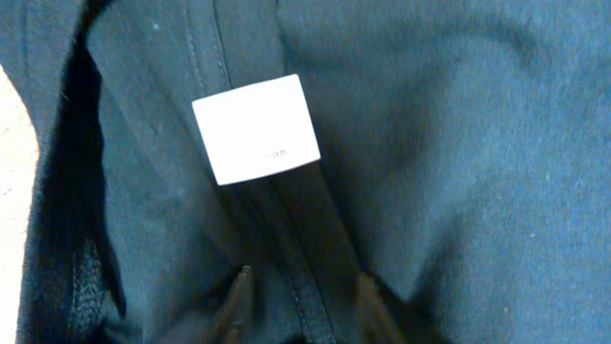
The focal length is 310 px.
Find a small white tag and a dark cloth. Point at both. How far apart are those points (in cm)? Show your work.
Small white tag: at (253, 118), depth: about 9.7 cm
Dark cloth: at (451, 201), depth: about 9.6 cm
Difference across the image: about 6.7 cm
Depth difference = 9.7 - 9.6 = 0.1 cm
Total distance = sqrt(difference across the image^2 + depth difference^2) = sqrt(6.7^2 + 0.1^2) = 6.7 cm
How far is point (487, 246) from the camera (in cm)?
9.8
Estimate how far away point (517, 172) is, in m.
0.094
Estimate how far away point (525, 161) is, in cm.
9.3
